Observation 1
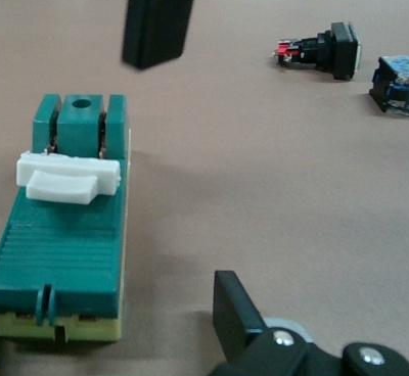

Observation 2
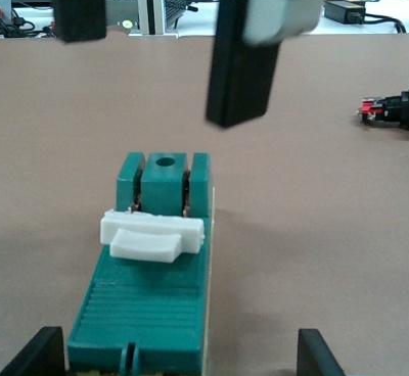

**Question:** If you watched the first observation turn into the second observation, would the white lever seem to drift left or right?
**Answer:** right

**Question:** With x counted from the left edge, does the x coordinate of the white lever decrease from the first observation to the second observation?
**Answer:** no

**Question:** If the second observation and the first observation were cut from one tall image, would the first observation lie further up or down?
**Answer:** down

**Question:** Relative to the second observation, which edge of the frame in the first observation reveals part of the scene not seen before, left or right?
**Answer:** right

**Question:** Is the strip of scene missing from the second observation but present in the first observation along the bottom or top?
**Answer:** bottom

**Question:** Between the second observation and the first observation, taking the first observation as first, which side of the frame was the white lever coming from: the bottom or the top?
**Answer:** the top

